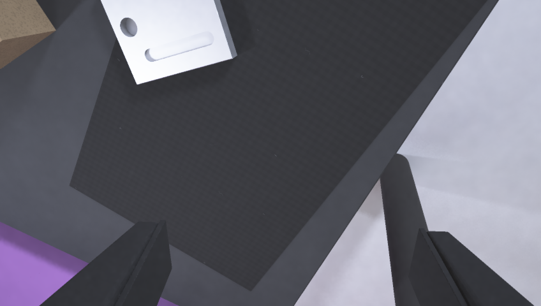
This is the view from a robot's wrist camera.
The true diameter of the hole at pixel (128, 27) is 2cm.
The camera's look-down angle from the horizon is 62°.
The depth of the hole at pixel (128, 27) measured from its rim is 1cm.
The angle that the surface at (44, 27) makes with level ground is 90°.
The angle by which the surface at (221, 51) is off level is 0°.
